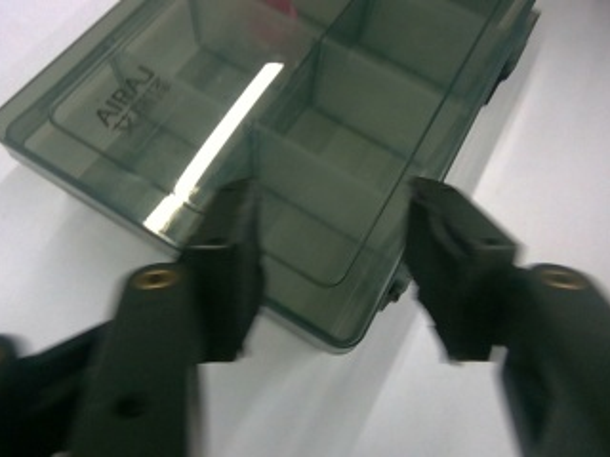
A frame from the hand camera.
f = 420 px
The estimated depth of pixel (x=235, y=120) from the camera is 14.3 centimetres.
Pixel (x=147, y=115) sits 14.0 centimetres from the camera.
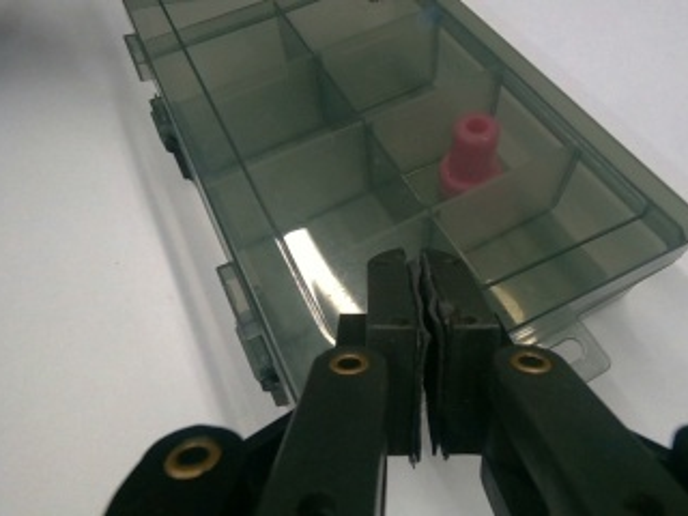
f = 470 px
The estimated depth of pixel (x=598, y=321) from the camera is 17.1 centimetres.
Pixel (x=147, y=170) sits 23.4 centimetres from the camera.
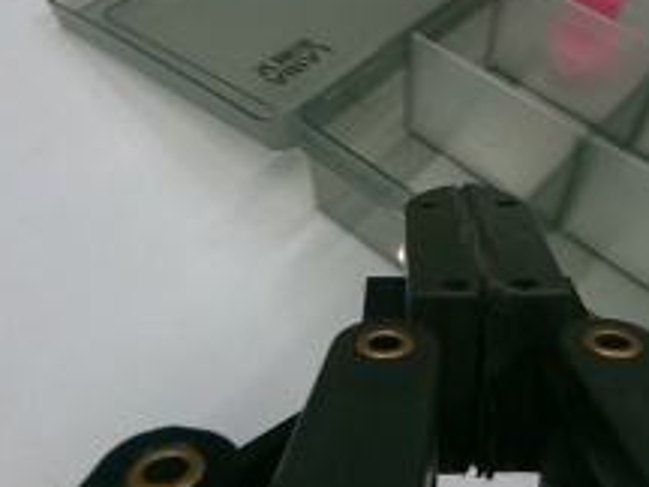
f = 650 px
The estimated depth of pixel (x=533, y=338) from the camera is 8.1 centimetres.
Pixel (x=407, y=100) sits 21.8 centimetres from the camera.
